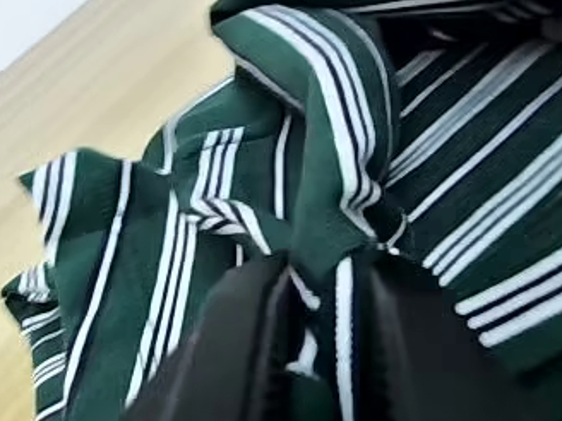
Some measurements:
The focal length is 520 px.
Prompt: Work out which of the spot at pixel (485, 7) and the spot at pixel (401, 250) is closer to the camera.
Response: the spot at pixel (401, 250)

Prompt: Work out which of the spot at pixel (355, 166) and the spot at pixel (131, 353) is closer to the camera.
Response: the spot at pixel (355, 166)

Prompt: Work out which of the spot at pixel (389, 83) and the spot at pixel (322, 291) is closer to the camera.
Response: the spot at pixel (322, 291)

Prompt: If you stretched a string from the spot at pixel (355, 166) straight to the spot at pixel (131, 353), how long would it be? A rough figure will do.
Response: about 8cm

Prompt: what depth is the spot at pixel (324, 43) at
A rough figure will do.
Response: about 13cm

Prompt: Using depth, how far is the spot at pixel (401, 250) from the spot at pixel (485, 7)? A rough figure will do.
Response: about 8cm

